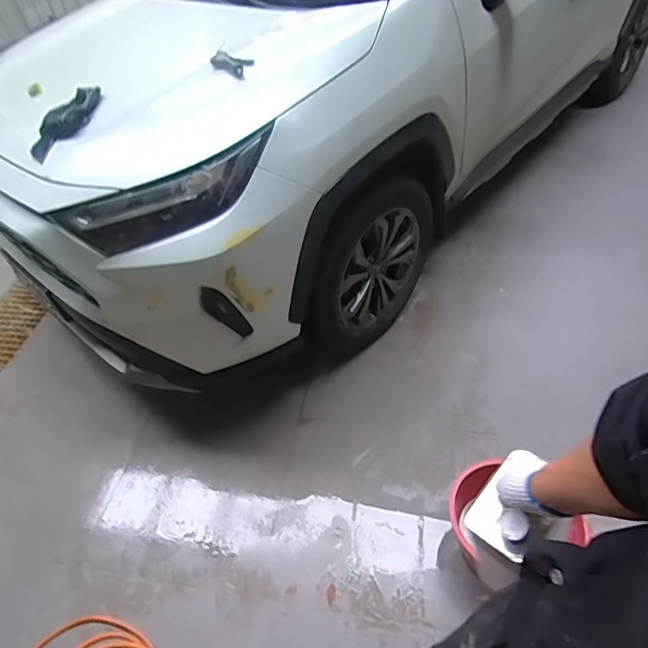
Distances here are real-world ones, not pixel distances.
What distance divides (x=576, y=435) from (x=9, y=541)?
6.147 feet

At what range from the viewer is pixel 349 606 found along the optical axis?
4.079ft

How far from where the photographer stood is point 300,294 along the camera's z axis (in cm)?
135.4

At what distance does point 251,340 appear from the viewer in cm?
136.2

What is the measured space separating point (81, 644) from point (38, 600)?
21.5 cm

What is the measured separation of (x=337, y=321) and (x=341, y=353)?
0.144m

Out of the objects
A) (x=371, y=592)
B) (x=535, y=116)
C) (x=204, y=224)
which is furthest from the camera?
(x=535, y=116)

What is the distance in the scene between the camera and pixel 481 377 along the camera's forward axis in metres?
1.669

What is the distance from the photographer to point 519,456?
0.777m

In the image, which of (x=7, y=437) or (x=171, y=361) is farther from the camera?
(x=7, y=437)

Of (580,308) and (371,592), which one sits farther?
(580,308)

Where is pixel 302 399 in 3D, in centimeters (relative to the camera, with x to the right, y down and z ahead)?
(-7.5, 26.4, 160.3)

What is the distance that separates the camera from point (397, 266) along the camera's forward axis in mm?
1699

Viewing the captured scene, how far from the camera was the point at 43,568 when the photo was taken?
1.407 m

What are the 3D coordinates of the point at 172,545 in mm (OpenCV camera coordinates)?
(-458, 667, 1376)

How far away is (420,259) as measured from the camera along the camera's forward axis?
182.8 cm

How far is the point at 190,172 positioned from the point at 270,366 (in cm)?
68.1

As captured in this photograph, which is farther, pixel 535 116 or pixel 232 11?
pixel 535 116

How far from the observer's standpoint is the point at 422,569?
4.175 feet

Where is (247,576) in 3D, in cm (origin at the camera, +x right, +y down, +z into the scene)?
(-22.1, 73.2, 132.2)

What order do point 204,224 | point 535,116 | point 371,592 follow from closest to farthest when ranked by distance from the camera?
point 204,224 → point 371,592 → point 535,116

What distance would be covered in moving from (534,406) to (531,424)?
0.251 ft

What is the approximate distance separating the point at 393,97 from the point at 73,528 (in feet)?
5.331
